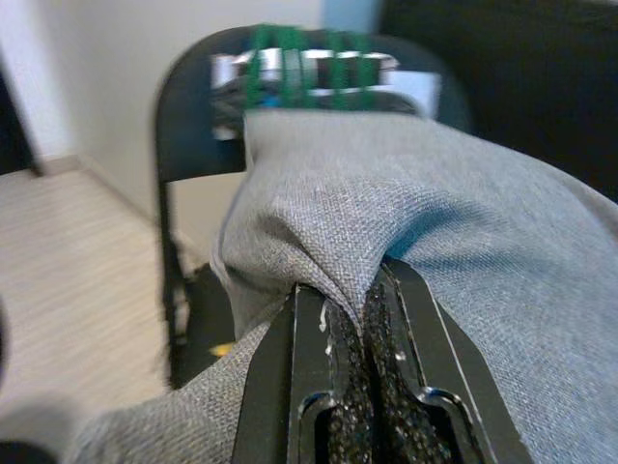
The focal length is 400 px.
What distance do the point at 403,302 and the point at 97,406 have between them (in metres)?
0.98

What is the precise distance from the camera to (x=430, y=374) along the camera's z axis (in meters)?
0.06

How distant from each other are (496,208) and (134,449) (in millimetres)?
122

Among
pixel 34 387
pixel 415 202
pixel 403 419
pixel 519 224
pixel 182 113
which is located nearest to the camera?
pixel 403 419

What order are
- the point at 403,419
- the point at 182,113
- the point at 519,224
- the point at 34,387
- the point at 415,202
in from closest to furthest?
the point at 403,419
the point at 415,202
the point at 519,224
the point at 182,113
the point at 34,387

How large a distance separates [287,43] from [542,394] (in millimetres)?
478

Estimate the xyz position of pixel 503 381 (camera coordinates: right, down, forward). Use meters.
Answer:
(0.042, 0.033, 0.086)

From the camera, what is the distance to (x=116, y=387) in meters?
0.88

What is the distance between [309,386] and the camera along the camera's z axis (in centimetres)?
6.3

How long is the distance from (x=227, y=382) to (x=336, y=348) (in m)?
0.03

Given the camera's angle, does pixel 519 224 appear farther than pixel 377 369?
Yes

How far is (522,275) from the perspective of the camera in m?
0.12

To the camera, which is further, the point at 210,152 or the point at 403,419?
the point at 210,152

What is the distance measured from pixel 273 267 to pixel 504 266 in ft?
0.22

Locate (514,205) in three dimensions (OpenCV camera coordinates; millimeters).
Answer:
(73, -10, 142)

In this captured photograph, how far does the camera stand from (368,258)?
87 millimetres

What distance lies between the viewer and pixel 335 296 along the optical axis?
0.267 ft

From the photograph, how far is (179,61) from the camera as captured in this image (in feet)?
1.55

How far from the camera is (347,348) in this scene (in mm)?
72

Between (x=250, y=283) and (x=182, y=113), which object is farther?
(x=182, y=113)

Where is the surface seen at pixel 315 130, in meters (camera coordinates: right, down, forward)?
(0.001, -0.053, 0.204)

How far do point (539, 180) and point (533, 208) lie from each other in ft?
0.12

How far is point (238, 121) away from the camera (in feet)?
1.52
